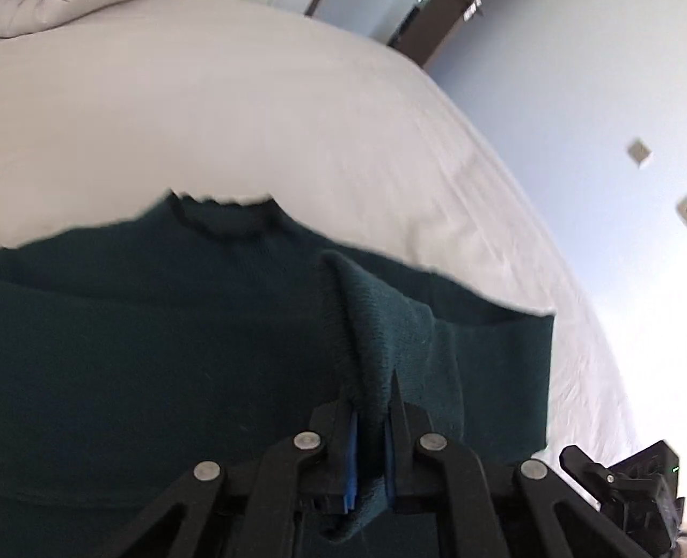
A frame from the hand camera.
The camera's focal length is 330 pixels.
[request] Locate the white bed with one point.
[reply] (207, 109)
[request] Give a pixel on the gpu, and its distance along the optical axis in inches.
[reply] I can't tell, because I don't see any gpu.
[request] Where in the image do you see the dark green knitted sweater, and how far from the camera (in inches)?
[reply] (126, 350), 5.9 in
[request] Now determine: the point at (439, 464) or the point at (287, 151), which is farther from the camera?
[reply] That's the point at (287, 151).
